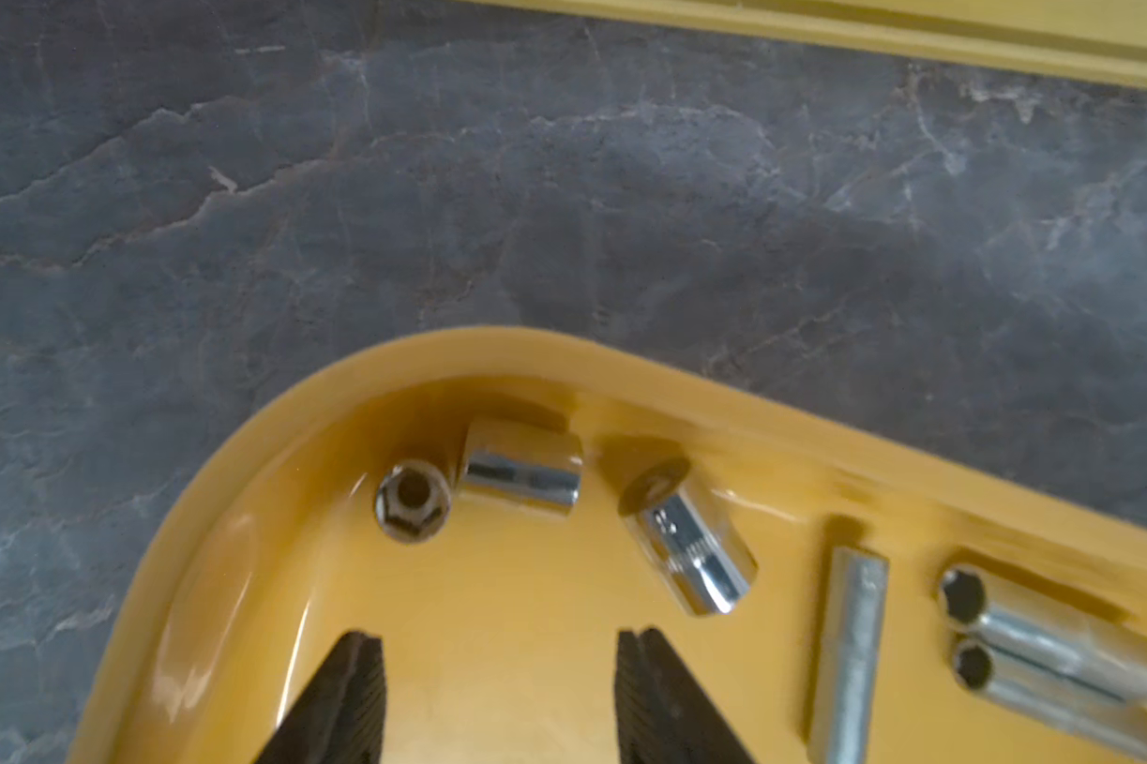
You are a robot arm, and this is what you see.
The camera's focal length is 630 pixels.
Sweeping your eyes across this photo in one direction, from which side, left or right, should you start so that the shiny socket located at x=675, y=515 is seen before the small socket located at x=413, y=502? Right.
If the picture were reflected across its vertical centre line, is the small socket located at x=413, y=502 then to the left or right of the shiny socket located at x=675, y=515? Right.
